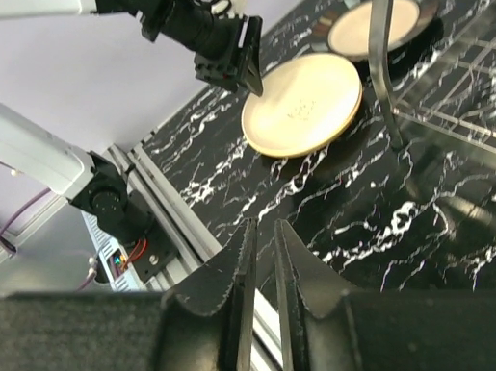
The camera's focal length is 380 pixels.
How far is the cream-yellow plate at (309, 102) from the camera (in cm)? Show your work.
Physical span ≈ 19.5 cm
Opposite edges: (244, 134), (358, 77)
Apparent span = sqrt((358 - 244)^2 + (134 - 77)^2) = 127 px
Depth = focal length * physical span / apparent span = 380 * 19.5 / 127 = 58.3 cm
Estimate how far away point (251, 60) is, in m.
0.557
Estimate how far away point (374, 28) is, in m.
0.381
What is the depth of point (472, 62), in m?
0.522
